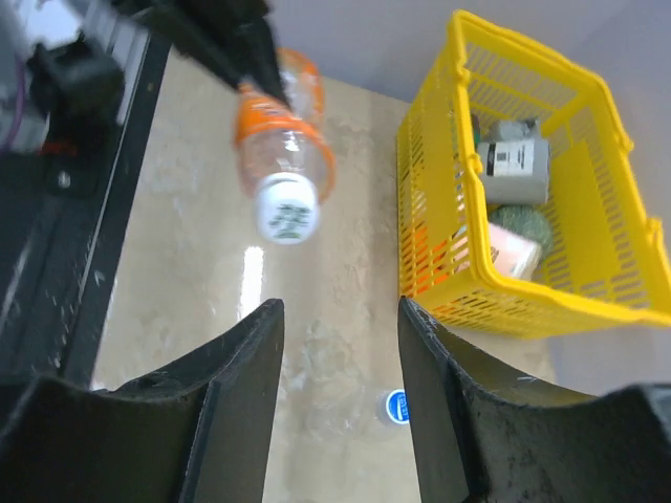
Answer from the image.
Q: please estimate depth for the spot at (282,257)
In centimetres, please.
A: 60
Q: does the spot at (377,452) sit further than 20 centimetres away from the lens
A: yep
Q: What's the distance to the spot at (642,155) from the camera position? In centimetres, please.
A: 64
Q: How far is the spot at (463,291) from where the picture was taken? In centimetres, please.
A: 48
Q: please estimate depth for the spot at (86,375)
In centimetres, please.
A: 45
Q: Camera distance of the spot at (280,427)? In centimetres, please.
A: 51
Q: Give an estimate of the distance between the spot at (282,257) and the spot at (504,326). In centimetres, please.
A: 35
